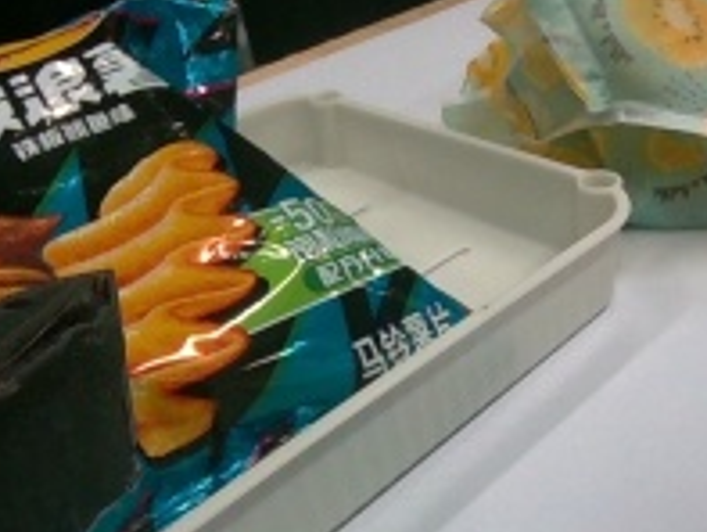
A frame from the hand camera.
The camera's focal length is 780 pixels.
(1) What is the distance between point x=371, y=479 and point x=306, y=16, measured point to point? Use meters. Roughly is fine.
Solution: 2.19 m
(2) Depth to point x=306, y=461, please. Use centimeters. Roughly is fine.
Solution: 20 cm
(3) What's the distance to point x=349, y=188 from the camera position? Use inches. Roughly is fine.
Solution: 15 in
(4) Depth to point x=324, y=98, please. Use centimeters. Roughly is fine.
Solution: 39 cm
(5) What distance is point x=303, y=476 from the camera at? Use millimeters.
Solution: 205 mm
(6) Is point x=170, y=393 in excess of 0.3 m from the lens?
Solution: no
